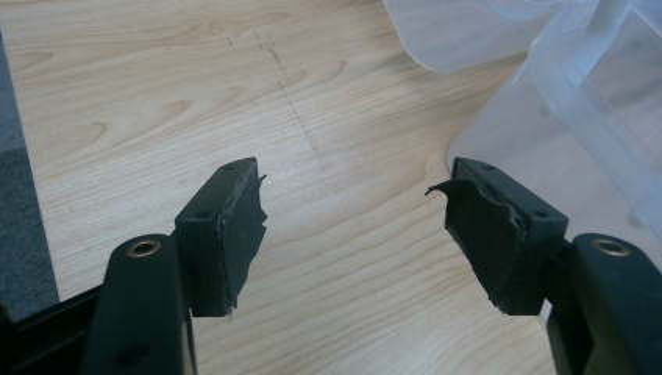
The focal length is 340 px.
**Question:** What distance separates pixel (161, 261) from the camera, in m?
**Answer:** 0.07 m

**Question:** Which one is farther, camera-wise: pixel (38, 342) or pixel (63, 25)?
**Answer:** pixel (63, 25)

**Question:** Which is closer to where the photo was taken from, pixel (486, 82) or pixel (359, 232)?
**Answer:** pixel (359, 232)

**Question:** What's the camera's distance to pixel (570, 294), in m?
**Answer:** 0.07 m

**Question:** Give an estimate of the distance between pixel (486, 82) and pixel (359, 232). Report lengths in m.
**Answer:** 0.17 m

